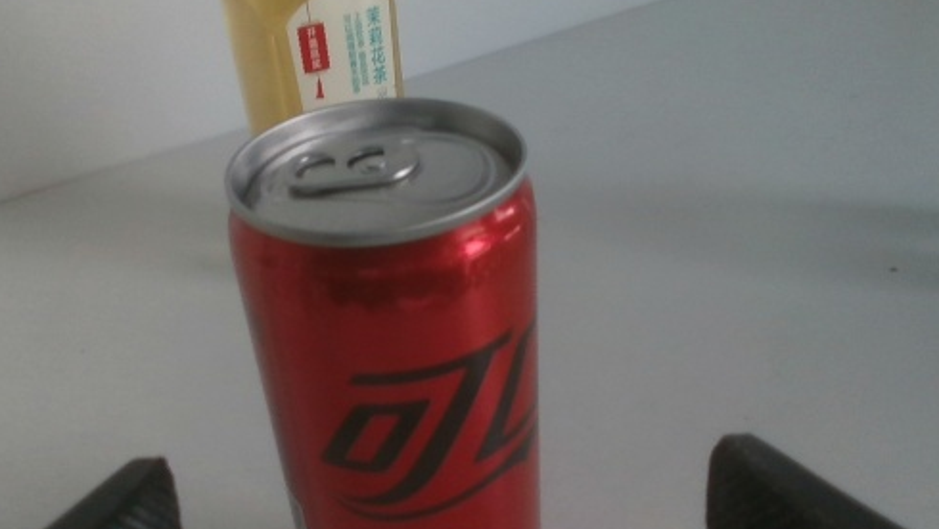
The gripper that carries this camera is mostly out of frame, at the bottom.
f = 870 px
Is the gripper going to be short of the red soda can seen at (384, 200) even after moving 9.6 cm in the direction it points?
no
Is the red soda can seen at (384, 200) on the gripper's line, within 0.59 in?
no
